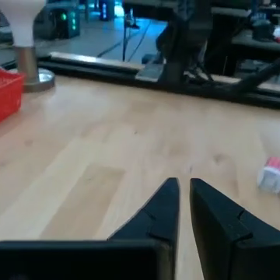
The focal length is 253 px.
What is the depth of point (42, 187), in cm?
27.4
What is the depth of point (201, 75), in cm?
58.1
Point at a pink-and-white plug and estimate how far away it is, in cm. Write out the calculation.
Pixel: (274, 175)
Endpoints: (268, 190), (279, 158)
Size in pixels = √((279 - 268)² + (190 - 158)²) = 34 px
True size ≈ 4.3 cm
Depth = focal length × true size / size in pixels = 253 × 4.3 / 34 = 32.0 cm
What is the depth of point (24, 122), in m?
0.384
